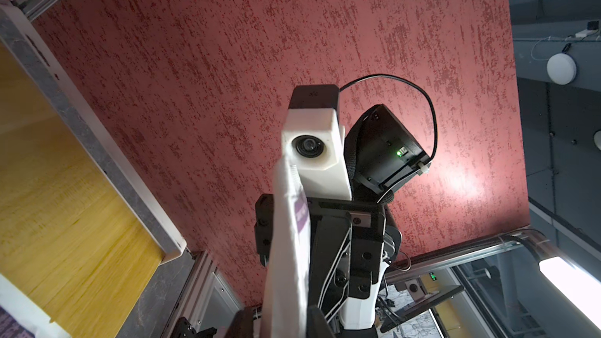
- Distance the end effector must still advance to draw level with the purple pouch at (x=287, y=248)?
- About 1.3 cm
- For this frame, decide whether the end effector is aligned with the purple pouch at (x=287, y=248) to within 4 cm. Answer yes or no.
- Yes
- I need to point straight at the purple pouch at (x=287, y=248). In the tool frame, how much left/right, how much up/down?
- Right by 0.3 cm, up by 2.0 cm
